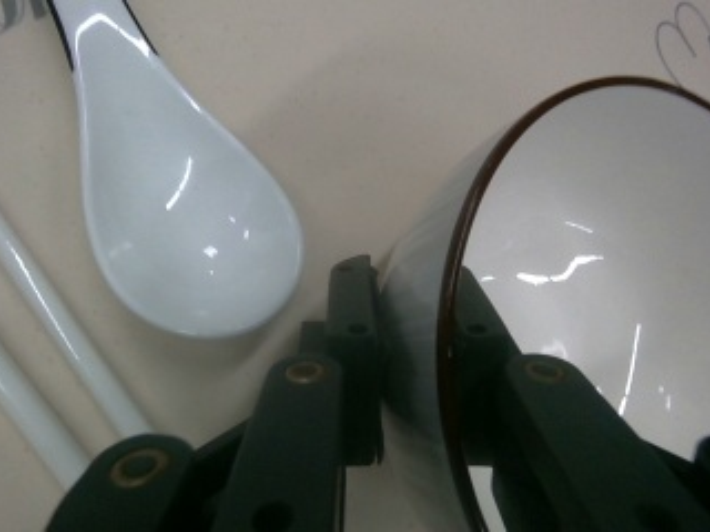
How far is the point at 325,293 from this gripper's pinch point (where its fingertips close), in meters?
0.024

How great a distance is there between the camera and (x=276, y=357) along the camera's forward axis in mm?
123

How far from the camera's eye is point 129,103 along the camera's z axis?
11.2 centimetres

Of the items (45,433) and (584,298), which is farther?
(584,298)

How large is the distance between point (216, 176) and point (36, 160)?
3.9cm

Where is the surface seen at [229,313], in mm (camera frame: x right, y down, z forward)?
(-29, 11, 112)

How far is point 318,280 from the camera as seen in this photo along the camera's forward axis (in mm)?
131

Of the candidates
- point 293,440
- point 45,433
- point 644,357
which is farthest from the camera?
point 644,357

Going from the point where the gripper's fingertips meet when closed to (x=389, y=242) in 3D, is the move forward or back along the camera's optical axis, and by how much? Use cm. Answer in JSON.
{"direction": "forward", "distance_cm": 2.9}

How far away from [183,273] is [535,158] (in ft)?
0.308

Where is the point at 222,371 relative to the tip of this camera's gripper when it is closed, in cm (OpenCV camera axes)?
(-4.1, 1.8, 0.4)

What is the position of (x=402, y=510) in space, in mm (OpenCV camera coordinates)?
(13, 67, 131)

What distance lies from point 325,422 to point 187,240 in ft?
0.221

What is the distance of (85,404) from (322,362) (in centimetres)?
6.4

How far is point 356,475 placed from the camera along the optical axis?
12.7 centimetres

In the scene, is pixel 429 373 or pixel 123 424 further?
pixel 123 424

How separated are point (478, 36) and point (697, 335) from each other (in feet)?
0.405

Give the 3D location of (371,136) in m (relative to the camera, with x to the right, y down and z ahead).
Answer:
(0.005, -0.039, 0.146)

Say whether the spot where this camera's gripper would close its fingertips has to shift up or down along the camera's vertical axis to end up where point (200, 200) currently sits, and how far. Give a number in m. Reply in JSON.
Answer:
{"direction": "up", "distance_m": 0.023}

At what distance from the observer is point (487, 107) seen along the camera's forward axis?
0.549ft

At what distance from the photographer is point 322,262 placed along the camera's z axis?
0.133 metres

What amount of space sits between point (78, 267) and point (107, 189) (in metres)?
0.019

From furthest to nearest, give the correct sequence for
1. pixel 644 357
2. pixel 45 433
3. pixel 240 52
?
pixel 644 357 → pixel 240 52 → pixel 45 433

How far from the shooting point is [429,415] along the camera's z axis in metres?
0.074

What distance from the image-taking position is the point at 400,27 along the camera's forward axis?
15.7 centimetres

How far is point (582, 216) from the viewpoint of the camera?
0.151 m

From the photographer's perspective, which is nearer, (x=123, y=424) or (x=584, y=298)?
(x=123, y=424)
